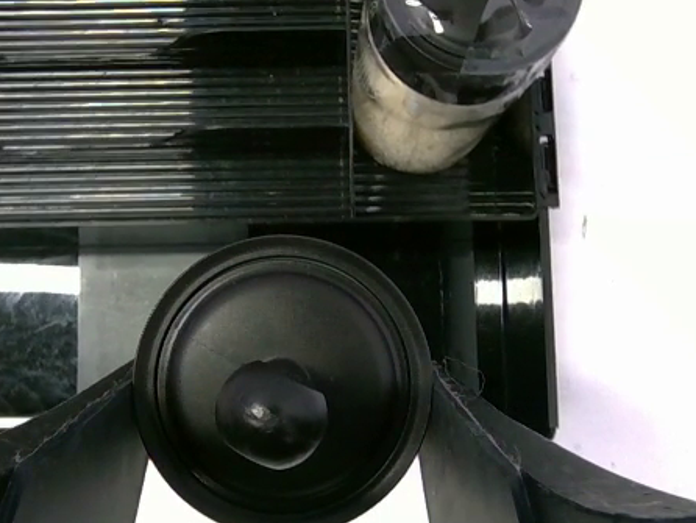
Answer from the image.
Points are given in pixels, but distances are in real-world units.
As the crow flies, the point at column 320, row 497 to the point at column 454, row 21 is 137 mm.
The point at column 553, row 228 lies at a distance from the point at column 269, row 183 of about 135 mm.
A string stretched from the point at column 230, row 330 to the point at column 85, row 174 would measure 180 mm.
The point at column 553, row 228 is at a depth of 297 mm.
